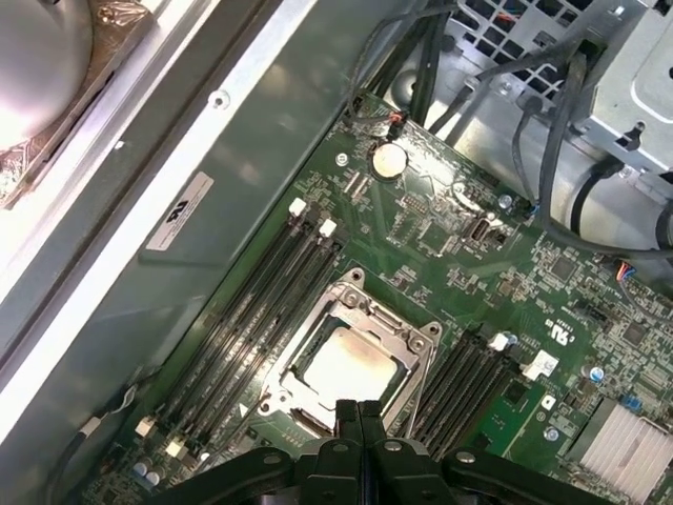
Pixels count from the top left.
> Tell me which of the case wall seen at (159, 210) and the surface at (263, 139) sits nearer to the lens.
case wall seen at (159, 210)
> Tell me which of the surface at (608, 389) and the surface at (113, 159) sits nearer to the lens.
surface at (113, 159)
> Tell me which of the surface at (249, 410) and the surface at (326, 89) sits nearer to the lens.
surface at (326, 89)
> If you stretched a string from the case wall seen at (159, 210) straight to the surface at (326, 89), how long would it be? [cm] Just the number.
13.1
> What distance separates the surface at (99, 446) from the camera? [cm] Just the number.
22.9
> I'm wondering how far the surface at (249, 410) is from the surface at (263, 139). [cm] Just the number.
15.8
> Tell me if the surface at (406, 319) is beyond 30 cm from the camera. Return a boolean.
False
